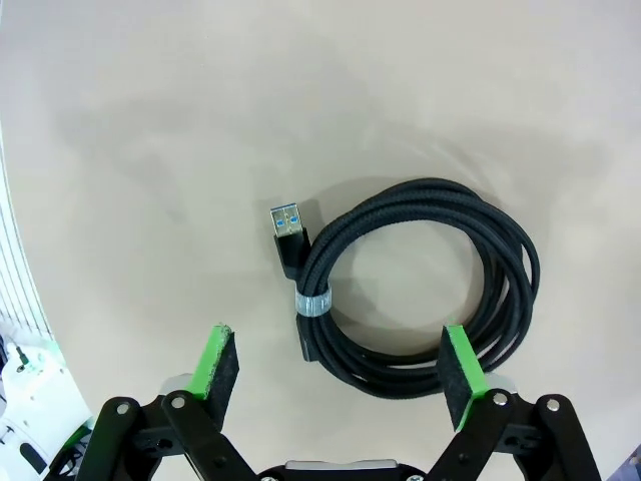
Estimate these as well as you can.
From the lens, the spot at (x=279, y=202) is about 173 millimetres away.
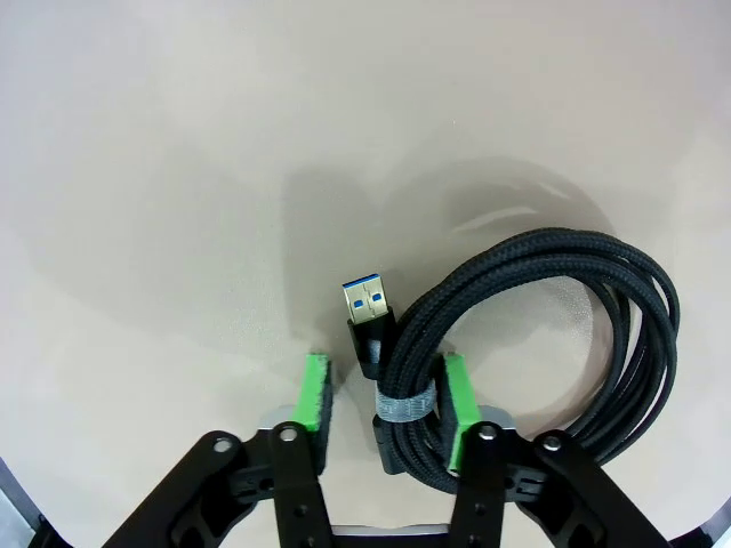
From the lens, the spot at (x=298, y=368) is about 159 millimetres away.
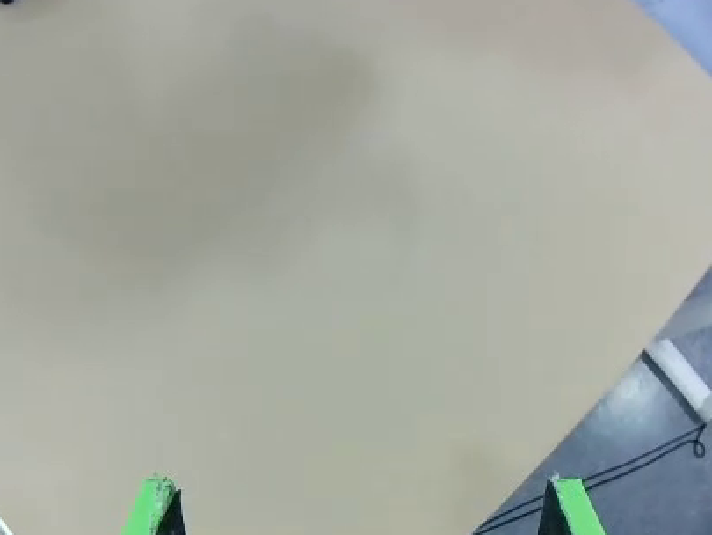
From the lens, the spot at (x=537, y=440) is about 369 millimetres away.
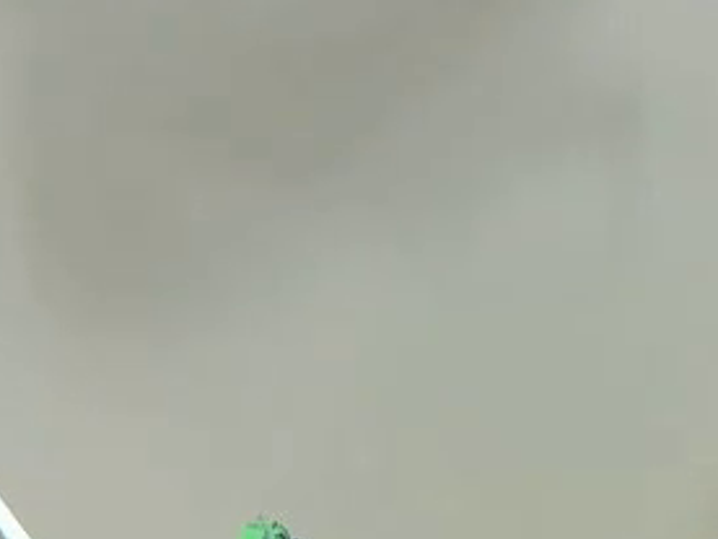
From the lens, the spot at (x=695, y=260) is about 374 millimetres away.
